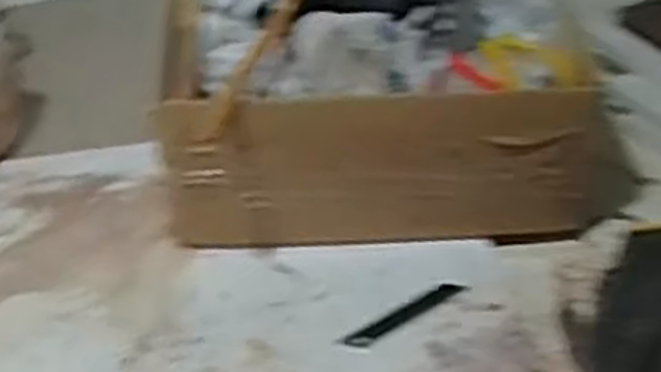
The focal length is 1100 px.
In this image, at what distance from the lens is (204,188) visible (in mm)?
798

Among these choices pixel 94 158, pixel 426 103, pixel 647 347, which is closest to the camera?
pixel 647 347

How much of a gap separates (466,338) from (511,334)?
0.115 feet

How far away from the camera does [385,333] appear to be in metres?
0.751

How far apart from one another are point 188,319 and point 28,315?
4.73 inches

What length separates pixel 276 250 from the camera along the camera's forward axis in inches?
32.06

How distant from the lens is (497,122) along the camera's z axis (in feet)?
2.595

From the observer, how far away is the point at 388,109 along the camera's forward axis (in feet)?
2.577

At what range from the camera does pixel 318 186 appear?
0.803 m

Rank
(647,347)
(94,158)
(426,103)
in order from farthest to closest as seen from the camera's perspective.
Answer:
(94,158), (426,103), (647,347)

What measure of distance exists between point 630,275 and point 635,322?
0.328ft

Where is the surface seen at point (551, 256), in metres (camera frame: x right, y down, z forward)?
(0.164, 0.052, 0.818)

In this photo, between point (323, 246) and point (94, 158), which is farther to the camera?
point (94, 158)

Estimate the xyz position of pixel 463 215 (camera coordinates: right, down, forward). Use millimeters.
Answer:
(99, 22, 825)

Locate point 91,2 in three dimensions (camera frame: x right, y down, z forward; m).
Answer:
(-0.258, -0.198, 1.187)

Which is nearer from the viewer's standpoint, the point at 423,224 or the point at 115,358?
the point at 115,358

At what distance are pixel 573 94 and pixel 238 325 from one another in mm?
285

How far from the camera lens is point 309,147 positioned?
2.587 ft

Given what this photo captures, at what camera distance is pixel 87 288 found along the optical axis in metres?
0.799

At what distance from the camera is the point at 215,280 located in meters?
0.790

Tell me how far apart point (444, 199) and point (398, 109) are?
0.259 ft

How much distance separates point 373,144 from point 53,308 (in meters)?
0.259

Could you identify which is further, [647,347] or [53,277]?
[53,277]
